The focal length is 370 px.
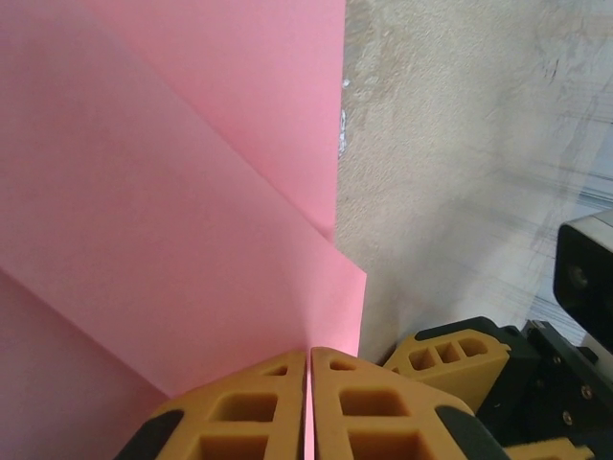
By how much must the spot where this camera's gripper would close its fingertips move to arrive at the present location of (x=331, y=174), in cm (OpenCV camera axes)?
(0.7, -4.7, 0.0)

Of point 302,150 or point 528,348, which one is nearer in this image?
point 302,150

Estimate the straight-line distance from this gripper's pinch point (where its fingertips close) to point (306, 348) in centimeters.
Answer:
0.8

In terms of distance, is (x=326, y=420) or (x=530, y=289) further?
(x=530, y=289)

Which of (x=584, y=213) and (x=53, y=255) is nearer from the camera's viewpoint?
(x=53, y=255)

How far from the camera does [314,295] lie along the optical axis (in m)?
0.100

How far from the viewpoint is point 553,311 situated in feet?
1.966

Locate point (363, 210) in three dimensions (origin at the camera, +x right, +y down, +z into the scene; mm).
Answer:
(18, -5, 111)

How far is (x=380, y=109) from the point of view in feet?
0.322

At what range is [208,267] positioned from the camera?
0.071 metres

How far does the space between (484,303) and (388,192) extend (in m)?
0.226

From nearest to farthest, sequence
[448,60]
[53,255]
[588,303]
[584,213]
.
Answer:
[53,255] < [448,60] < [588,303] < [584,213]

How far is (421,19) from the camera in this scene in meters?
0.097

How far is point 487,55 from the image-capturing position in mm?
134

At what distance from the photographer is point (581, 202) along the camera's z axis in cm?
54.0

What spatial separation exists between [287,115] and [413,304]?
4.91 inches

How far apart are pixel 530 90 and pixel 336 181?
14.9 centimetres

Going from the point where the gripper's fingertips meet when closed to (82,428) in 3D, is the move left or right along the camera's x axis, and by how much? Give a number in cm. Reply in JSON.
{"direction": "left", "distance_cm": 3.9}

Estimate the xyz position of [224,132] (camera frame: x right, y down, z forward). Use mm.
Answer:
(-14, -17, 67)

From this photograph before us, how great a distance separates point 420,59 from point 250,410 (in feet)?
0.322

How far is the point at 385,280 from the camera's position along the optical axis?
0.458 feet

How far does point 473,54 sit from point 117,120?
0.120 m

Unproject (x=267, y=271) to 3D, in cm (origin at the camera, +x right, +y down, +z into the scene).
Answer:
(-0.8, 1.0, 8.3)

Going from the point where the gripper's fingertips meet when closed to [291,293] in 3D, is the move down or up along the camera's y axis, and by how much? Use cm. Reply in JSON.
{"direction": "up", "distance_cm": 1.8}

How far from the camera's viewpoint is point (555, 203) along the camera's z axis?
0.378 m

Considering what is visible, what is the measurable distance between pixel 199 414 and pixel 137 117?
0.049 m

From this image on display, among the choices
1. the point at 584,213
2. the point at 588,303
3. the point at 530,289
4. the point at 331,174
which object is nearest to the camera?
the point at 331,174
